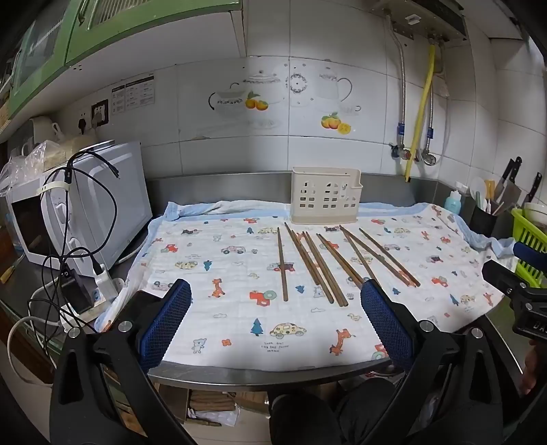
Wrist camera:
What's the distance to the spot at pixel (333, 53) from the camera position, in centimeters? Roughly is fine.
48 cm

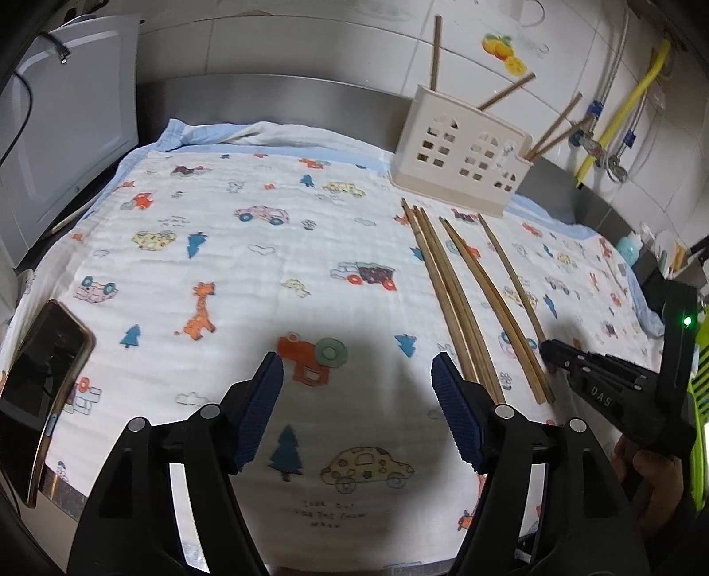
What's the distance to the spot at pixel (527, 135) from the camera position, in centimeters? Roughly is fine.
32 cm

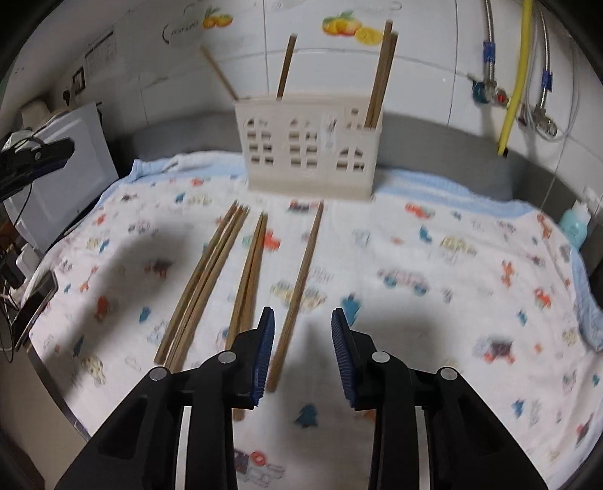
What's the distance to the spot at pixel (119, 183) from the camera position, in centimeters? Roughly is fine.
44 cm

